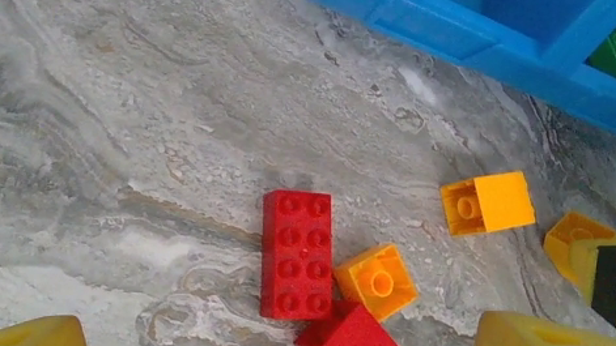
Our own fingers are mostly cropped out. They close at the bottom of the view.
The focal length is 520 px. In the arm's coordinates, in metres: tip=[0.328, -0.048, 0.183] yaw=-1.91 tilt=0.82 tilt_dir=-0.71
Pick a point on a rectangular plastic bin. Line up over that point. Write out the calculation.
Rectangular plastic bin: at (440, 21)
Spot straight below the gripper: (148, 320)
Offset right in the picture: about 0.141 m
Offset up in the picture: about 0.161 m
Picture right, in the arm's axes = (cos(yaw), sin(yaw)) = (cos(-1.91), sin(-1.91)) = (-0.333, -0.943)
Picture up, in the arm's axes = (-sin(yaw), cos(yaw)) = (0.943, -0.333)
Move = offset right * picture right + offset up * picture up = 0.141 * (-0.333, -0.943) + 0.161 * (0.943, -0.333) = (0.105, -0.187) m
New position = tip + move = (0.328, -0.048) + (0.105, -0.187) = (0.433, -0.235) m
Distance to move = sqrt(0.105^2 + (-0.187)^2) = 0.214 m
Lined up before the move (within 0.02 m)? 0.214 >= 0.02, so no
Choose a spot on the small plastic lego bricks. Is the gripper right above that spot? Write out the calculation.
Small plastic lego bricks: at (296, 253)
Spot straight below the gripper: (148, 320)
Offset right in the picture: about 0.068 m
Offset up in the picture: about 0.032 m
Picture right, in the arm's axes = (cos(yaw), sin(yaw)) = (cos(-1.91), sin(-1.91)) = (-0.333, -0.943)
Picture up, in the arm's axes = (-sin(yaw), cos(yaw)) = (0.943, -0.333)
Move = offset right * picture right + offset up * picture up = 0.068 * (-0.333, -0.943) + 0.032 * (0.943, -0.333) = (0.008, -0.075) m
New position = tip + move = (0.328, -0.048) + (0.008, -0.075) = (0.336, -0.123) m
Distance to move = sqrt(0.008^2 + (-0.075)^2) = 0.075 m
Lined up (within 0.02 m)? 0.075 >= 0.02, so no
